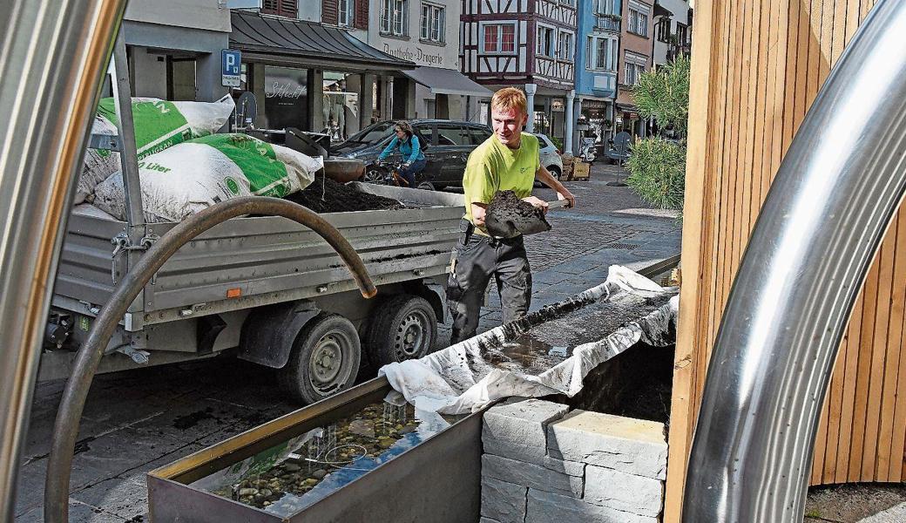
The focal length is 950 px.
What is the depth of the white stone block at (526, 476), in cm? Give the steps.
Edge pixels: (481, 463), (583, 488)
Physical span: about 40.5 cm
Span in the image = sqrt((583 - 481)^2 + (488 - 463)^2) = 105 px
Distance from the camera = focal length * physical span / span in the image = 950 * 40.5 / 105 = 366.4 cm
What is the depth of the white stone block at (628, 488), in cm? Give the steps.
Edge pixels: (584, 482), (662, 500)
Physical span: about 29.4 cm
Span in the image = sqrt((662 - 584)^2 + (500 - 482)^2) = 80 px
Distance from the camera = focal length * physical span / span in the image = 950 * 29.4 / 80 = 349.1 cm
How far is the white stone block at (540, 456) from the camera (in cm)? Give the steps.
Edge pixels: (482, 443), (584, 470)
Physical span: about 40.5 cm
Span in the image = sqrt((584 - 482)^2 + (470 - 443)^2) = 106 px
Distance from the camera = focal length * physical span / span in the image = 950 * 40.5 / 106 = 363.0 cm
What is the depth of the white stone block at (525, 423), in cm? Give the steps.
Edge pixels: (485, 412), (563, 416)
Physical span: about 30.0 cm
Span in the image = sqrt((563 - 485)^2 + (416 - 412)^2) = 78 px
Distance from the camera = focal length * physical span / span in the image = 950 * 30.0 / 78 = 365.4 cm
